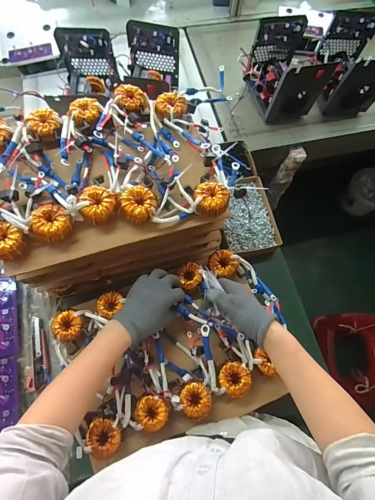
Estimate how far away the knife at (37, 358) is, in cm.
60.5
